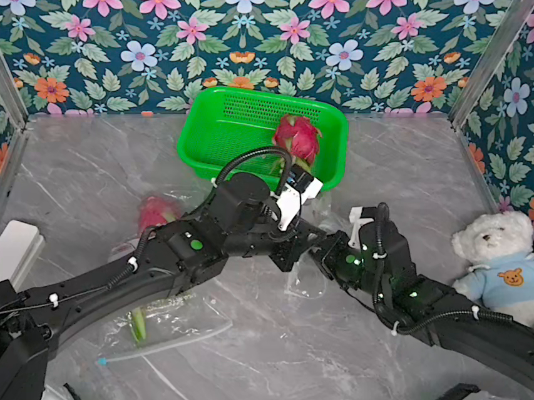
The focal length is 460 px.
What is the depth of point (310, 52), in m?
1.114
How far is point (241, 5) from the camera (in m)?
1.010
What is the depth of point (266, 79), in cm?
116.6
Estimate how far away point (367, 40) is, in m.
1.085
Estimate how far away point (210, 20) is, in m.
1.042
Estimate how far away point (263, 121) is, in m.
1.188
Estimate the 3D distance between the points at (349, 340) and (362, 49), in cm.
66.1
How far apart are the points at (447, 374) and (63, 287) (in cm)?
72.1
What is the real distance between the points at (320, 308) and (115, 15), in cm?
76.1
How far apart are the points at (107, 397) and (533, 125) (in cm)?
101.3
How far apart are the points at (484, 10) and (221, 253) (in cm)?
85.1
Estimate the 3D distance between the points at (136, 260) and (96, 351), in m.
0.427
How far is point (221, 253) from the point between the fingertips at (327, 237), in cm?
21.1
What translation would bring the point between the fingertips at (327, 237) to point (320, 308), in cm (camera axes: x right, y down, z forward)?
2.8, 16.9, 17.1
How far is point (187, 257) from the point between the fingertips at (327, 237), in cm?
26.7
